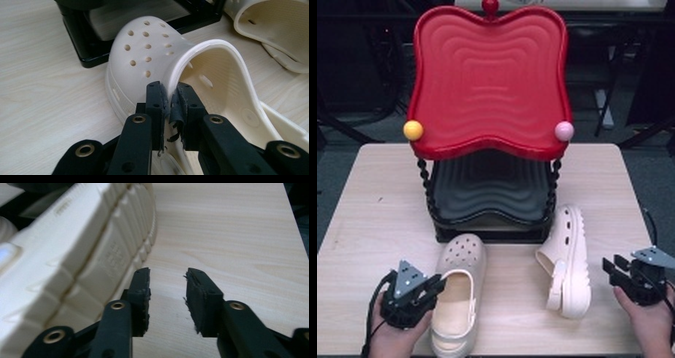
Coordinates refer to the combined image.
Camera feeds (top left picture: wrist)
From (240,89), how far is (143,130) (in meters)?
0.09

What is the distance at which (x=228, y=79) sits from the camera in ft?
0.40

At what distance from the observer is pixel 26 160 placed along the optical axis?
0.16 m

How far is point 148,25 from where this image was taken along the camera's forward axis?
0.592 ft

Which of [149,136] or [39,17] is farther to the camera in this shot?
[39,17]

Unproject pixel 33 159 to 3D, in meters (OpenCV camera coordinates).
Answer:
(-0.122, 0.073, 0.158)

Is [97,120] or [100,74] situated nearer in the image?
[97,120]

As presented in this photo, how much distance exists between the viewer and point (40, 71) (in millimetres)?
221

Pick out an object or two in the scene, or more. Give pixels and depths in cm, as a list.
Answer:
- clog (146, 51): 15.3 cm

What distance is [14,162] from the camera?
15.6cm

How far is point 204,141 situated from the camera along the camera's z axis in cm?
7.3

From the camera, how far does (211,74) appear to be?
0.15m

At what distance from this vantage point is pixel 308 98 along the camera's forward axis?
21.2 centimetres

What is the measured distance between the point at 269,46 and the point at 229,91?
207 millimetres

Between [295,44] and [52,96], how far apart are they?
14.47 inches

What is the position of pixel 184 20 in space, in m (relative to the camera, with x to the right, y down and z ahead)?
(0.054, -0.119, 0.281)

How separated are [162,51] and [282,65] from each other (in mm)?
216

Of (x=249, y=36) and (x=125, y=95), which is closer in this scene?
(x=125, y=95)
